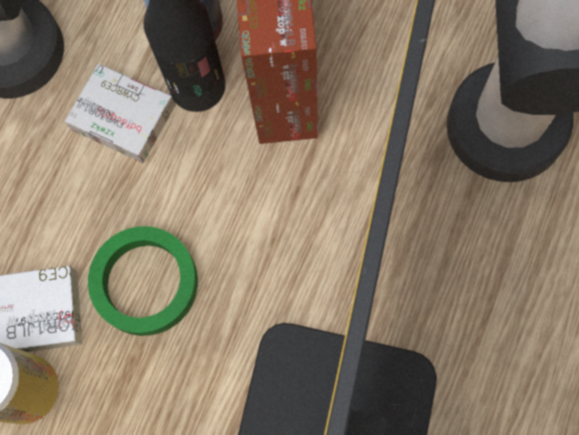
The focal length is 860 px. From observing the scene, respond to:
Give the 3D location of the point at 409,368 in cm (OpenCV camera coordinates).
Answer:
(11.2, 14.1, 80.5)

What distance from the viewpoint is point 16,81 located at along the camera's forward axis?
87.5 centimetres

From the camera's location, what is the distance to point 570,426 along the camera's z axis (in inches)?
31.31

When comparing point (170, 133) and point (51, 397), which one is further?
point (170, 133)

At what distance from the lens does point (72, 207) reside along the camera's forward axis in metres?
0.87

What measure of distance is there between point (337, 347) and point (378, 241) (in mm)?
459

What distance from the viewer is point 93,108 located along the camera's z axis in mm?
871

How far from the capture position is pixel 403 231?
851 mm

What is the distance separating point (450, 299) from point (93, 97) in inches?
16.21

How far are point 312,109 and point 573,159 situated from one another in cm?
27.1

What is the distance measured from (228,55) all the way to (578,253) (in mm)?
408

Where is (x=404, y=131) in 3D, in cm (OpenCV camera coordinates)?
(5.1, -3.8, 38.0)

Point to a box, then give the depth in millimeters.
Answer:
(120, 112), 869 millimeters

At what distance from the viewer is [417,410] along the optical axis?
79.4 centimetres

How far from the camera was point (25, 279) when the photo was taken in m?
0.82

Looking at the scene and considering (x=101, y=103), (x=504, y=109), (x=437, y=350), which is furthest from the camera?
(x=101, y=103)

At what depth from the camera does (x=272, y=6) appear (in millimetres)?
698

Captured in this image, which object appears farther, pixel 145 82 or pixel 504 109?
pixel 145 82
